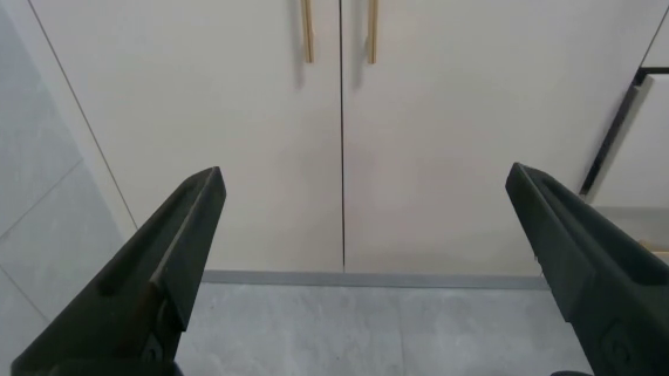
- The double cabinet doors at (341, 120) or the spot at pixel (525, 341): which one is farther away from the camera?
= spot at pixel (525, 341)
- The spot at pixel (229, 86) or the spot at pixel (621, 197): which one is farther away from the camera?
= spot at pixel (621, 197)
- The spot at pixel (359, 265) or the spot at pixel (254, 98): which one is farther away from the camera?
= spot at pixel (359, 265)
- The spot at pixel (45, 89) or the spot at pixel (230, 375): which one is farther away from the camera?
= spot at pixel (230, 375)
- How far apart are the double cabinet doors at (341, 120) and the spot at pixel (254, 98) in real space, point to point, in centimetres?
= 12.1
